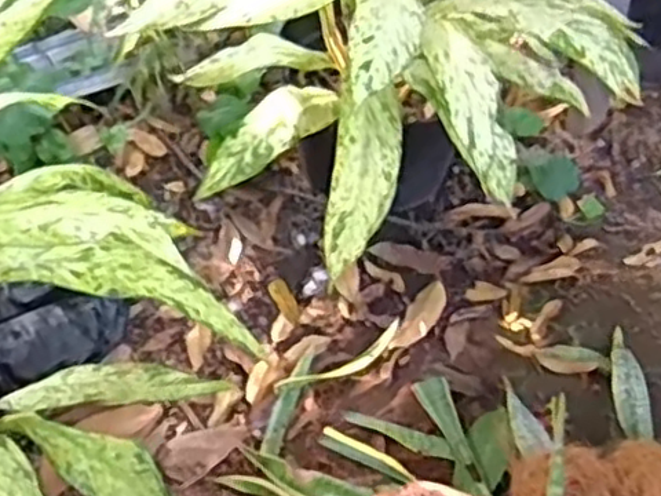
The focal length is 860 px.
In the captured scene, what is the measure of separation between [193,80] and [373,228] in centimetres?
39.9

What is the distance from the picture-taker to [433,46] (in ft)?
3.06

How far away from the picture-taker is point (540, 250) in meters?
1.30

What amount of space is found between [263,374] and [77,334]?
0.798 feet

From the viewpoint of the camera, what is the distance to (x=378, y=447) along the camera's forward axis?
3.530 ft

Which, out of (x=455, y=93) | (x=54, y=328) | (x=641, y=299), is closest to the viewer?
(x=455, y=93)

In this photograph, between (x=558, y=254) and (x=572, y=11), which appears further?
(x=558, y=254)

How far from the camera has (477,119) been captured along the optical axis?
91.3 centimetres

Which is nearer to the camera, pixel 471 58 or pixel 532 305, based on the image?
pixel 471 58

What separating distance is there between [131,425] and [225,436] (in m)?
0.12

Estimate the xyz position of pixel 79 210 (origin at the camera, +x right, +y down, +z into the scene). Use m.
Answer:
(-0.197, -0.029, 0.694)

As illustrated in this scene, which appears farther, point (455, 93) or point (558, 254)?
point (558, 254)

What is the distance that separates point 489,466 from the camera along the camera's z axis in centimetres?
100.8

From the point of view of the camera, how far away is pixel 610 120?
1465 millimetres

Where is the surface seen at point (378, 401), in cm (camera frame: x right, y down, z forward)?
(6.4, 20.4, 113.7)

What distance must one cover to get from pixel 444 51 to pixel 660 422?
0.51 meters

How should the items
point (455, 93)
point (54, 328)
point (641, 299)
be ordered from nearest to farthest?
point (455, 93) < point (54, 328) < point (641, 299)

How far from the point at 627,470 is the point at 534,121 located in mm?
702

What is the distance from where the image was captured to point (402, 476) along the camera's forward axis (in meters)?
1.03

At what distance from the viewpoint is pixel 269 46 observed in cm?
120.5

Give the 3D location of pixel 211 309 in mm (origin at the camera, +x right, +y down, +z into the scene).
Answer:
(-108, 57, 793)

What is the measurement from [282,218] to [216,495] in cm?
45.7

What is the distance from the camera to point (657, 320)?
3.839 feet
